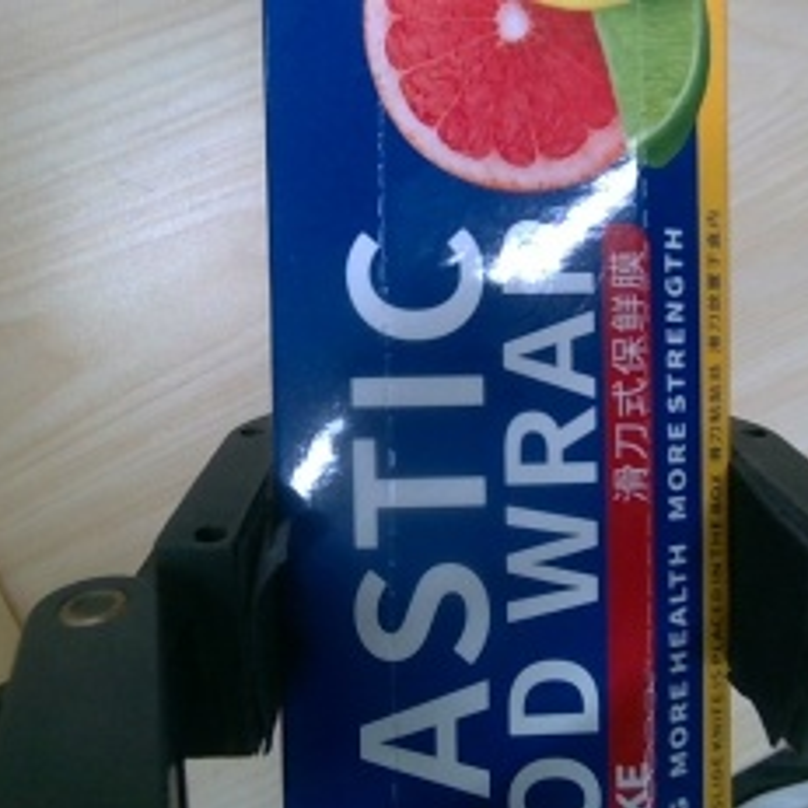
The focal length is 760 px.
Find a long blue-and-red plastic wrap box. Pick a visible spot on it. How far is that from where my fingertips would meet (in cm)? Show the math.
Where the fingertips would meet: at (485, 470), depth ≈ 11.4 cm
Long blue-and-red plastic wrap box: at (491, 435), depth ≈ 8.3 cm
Ahead = object depth - fingertip depth = 8.3 - 11.4 = -3.1 cm
Right of the fingertips ≈ -0.2 cm
Down from the fingertips ≈ -0.6 cm
Distance = sqrt(ahead^2 + right^2 + down^2) = sqrt((-3.1)^2 + (-0.2)^2 + (-0.6)^2) = 3.2 cm
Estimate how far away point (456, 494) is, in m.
0.083
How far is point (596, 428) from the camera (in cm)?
8.4
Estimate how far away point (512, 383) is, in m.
0.083
